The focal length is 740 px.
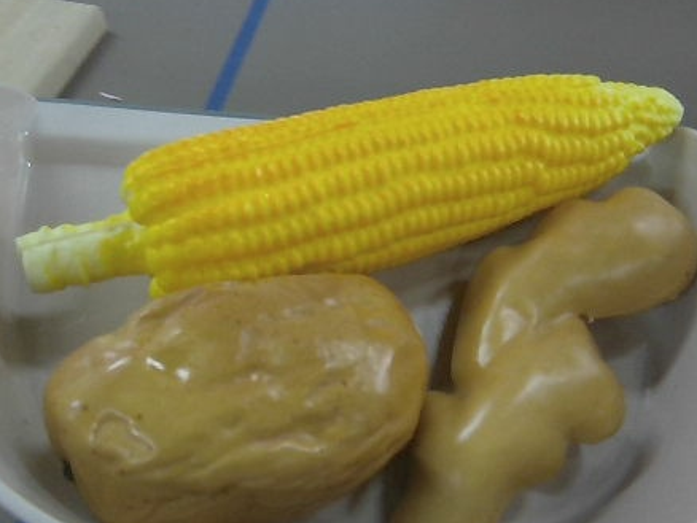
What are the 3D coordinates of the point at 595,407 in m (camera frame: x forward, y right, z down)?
(0.185, 0.061, 0.036)

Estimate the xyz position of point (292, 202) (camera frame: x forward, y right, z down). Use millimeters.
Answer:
(188, -14, -15)

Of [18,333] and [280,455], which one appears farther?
[18,333]

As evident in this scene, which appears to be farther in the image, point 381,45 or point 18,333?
point 381,45

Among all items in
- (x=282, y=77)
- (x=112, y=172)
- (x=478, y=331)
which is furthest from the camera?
(x=282, y=77)

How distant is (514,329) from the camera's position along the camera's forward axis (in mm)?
194

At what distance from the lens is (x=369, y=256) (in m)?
0.199

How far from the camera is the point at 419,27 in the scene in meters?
0.447

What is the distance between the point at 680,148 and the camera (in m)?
0.235

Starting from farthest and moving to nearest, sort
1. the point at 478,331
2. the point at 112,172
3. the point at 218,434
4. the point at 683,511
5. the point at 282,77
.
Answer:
the point at 282,77
the point at 112,172
the point at 478,331
the point at 683,511
the point at 218,434

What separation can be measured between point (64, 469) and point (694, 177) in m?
0.197

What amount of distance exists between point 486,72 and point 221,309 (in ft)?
0.994

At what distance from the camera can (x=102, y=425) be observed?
0.148 meters

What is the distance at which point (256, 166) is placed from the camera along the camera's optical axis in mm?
189

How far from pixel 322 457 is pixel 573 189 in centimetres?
11.4

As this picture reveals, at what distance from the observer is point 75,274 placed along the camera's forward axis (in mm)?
193

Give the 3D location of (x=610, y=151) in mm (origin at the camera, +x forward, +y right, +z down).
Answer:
(217, 75, -32)

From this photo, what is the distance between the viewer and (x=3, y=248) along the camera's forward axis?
21.8 centimetres

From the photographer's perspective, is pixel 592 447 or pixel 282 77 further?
pixel 282 77

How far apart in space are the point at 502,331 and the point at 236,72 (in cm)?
28.1

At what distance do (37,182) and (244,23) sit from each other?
24.9cm

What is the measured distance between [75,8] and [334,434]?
0.372 metres

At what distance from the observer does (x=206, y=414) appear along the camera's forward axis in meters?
0.148
